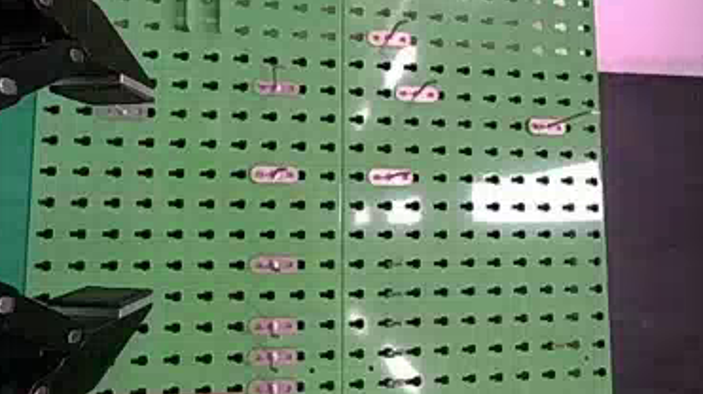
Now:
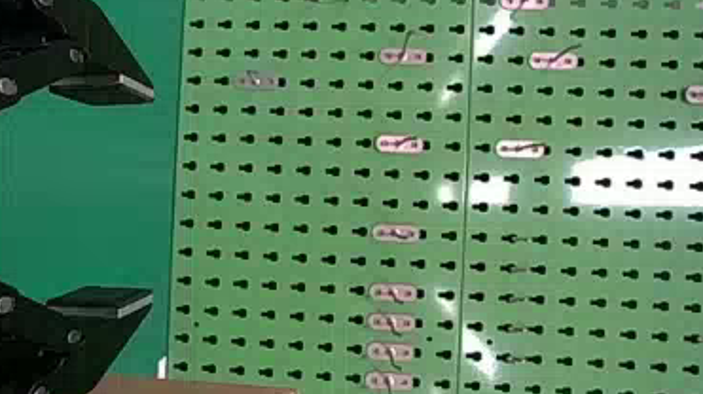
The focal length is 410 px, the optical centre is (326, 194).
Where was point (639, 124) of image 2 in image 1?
[493, 152]
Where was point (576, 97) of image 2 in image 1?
[439, 128]
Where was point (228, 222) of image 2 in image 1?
[92, 262]
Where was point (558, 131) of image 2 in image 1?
[424, 159]
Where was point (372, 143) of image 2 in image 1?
[247, 173]
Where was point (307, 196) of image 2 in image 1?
[180, 230]
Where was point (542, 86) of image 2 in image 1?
[409, 117]
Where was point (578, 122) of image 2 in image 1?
[442, 150]
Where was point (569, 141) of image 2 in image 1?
[435, 168]
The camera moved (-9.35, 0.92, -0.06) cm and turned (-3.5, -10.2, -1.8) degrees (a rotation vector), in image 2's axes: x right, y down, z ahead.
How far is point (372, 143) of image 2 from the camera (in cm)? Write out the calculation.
Same point in image 1: (247, 173)
Lens distortion: small
Corrected for the turn = (247, 173) rotated by (3.5, 10.2, 1.8) degrees = (322, 147)
Disparity in x = 322 - 372 = -50 px
Pixels from centre = 322 - 326 = -4 px
Depth = (focal length * move right - pixels from centre * move ahead) / disparity = (410 * (-9.35) - (-4) * (-0.06)) / (-50) = (-3833.5 - 0.24) / (-50) = -3833.74 / (-50) = 76.7 cm
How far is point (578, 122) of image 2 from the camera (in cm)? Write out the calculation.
Same point in image 1: (442, 150)
Lens distortion: small
Corrected for the turn = (442, 150) rotated by (3.5, 10.2, 1.8) degrees = (529, 126)
Disparity in x = 529 - 578 = -49 px
Pixels from centre = 529 - 326 = 203 px
Depth = (focal length * move right - pixels from centre * move ahead) / disparity = (410 * (-9.35) - 203 * (-0.06)) / (-49) = (-3833.5 - (-12.18)) / (-49) = -3821.32 / (-49) = 78.0 cm
